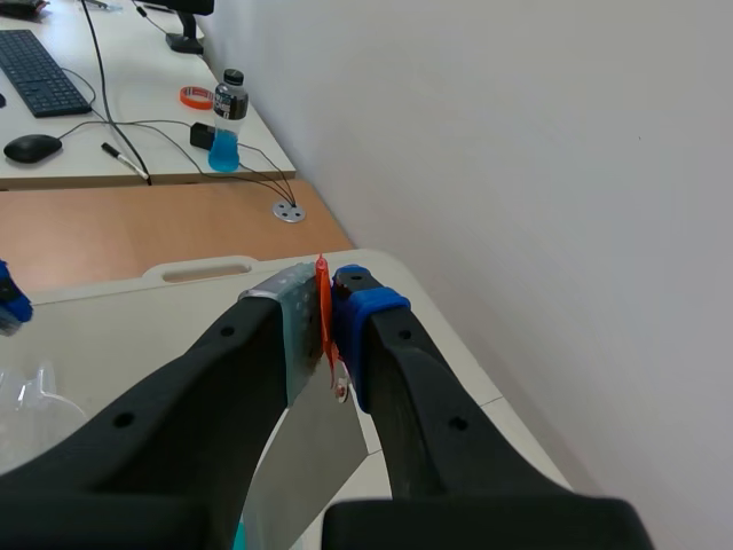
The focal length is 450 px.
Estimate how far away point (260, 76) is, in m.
1.244
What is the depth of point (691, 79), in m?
0.453
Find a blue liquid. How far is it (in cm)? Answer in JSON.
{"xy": [225, 154], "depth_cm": 100.9}
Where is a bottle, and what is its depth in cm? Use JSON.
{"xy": [230, 97], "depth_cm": 90.7}
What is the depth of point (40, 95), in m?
0.976
